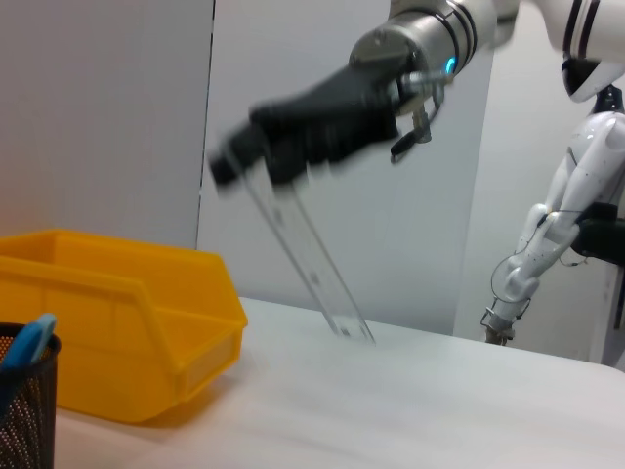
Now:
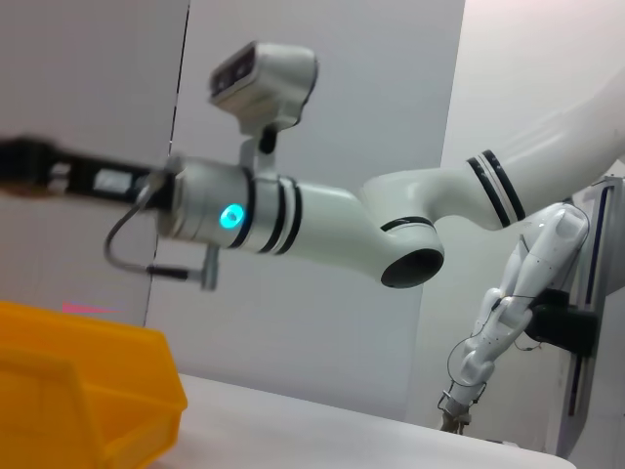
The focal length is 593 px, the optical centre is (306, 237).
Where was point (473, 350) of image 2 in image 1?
[517, 267]
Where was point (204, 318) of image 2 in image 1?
[253, 242]
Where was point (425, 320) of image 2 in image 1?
[467, 240]
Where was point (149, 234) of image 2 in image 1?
[195, 161]
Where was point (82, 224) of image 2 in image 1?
[131, 153]
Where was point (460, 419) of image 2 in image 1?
[503, 334]
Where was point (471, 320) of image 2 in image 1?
[514, 239]
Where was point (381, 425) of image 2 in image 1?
[431, 339]
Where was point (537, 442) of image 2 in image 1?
[581, 354]
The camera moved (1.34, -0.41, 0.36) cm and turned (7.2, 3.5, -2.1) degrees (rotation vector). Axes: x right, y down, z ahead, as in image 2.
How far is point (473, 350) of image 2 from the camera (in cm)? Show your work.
Same point in image 1: (517, 267)
Lens distortion: small
Corrected for the turn = (517, 267) rotated by (-7.2, -3.5, 2.1) degrees = (477, 348)
Parallax in x = 477 - 473 = 4 px, too small to triangulate
Depth by eye ≈ 190.4 cm
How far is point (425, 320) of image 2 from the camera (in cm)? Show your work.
Same point in image 1: (467, 240)
Lens distortion: small
Corrected for the turn = (467, 240) rotated by (-7.2, -3.5, 2.1) degrees = (428, 320)
Parallax in x = 428 - 425 = 3 px, too small to triangulate
Depth by eye ≈ 235.9 cm
